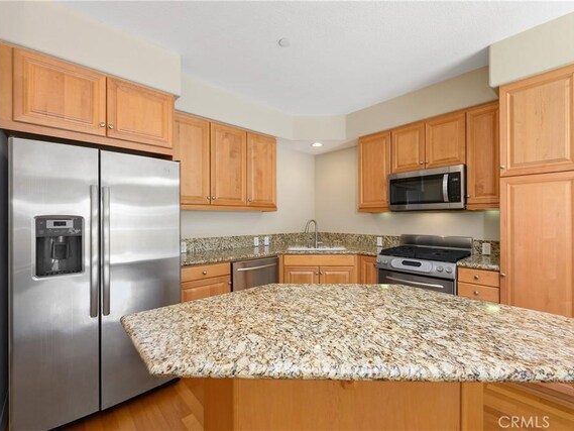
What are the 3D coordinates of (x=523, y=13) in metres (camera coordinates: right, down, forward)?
(1.58, -1.35, 1.81)

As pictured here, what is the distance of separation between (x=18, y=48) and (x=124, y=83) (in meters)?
0.55

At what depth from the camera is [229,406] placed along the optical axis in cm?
93

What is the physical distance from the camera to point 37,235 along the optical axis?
5.45 ft

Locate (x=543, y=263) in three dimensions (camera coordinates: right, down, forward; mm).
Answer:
(1872, 354, 1966)

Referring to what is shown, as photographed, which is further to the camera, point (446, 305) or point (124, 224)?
point (124, 224)

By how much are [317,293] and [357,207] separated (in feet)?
8.63

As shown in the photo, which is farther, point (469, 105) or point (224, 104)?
point (224, 104)

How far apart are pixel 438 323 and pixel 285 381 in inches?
21.5

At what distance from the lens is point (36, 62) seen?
1796 mm

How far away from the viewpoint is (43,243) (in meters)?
1.70

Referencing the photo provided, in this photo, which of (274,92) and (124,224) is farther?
(274,92)

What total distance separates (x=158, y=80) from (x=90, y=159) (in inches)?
34.6

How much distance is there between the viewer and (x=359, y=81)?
2753 mm

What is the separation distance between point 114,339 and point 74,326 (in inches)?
10.0

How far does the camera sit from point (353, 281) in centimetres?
319

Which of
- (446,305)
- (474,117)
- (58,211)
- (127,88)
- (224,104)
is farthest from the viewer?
(224,104)

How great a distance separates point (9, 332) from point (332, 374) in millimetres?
1898

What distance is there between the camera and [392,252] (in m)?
2.93

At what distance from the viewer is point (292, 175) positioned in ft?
13.7

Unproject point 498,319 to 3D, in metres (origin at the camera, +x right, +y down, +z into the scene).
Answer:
(0.74, 0.36, 0.94)

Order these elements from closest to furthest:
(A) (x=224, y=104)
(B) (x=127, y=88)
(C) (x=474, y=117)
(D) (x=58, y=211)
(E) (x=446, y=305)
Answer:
(E) (x=446, y=305) → (D) (x=58, y=211) → (B) (x=127, y=88) → (C) (x=474, y=117) → (A) (x=224, y=104)

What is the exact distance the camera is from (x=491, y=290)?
7.22ft
